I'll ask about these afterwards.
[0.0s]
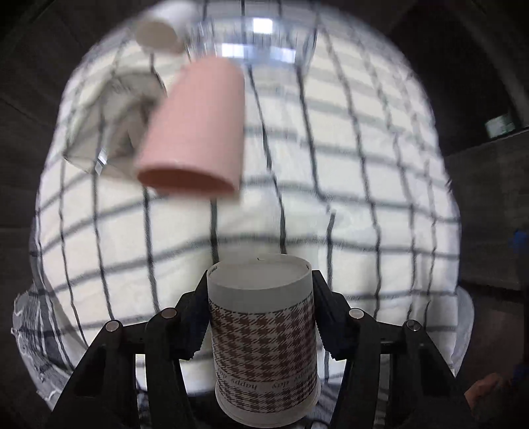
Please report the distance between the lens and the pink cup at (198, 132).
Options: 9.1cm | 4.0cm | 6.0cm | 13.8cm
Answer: 9.1cm
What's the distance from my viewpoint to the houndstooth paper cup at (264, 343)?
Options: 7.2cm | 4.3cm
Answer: 7.2cm
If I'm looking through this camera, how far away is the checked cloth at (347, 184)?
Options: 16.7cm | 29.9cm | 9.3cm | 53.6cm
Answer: 16.7cm
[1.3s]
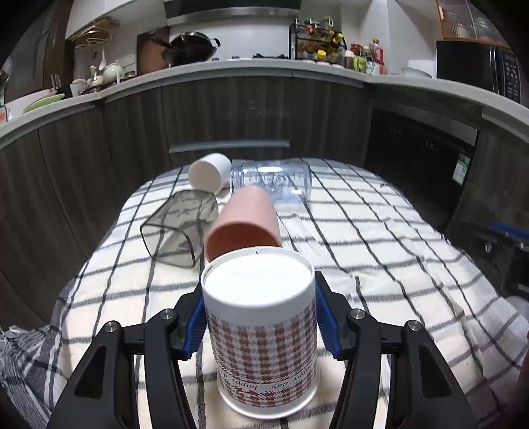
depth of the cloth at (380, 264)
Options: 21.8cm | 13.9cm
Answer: 21.8cm
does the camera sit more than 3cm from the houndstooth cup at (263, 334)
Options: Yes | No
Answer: Yes
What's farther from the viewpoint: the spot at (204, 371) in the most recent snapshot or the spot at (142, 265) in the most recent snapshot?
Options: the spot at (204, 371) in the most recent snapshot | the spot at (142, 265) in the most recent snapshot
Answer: the spot at (142, 265) in the most recent snapshot
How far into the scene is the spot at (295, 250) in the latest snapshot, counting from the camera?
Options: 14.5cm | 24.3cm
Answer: 24.3cm
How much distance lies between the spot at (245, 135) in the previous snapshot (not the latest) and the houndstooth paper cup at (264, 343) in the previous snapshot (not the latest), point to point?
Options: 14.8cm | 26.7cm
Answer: 14.8cm
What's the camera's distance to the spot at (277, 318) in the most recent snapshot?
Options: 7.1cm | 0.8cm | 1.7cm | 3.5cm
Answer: 7.1cm
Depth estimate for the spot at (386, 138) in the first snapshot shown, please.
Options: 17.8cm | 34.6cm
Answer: 17.8cm
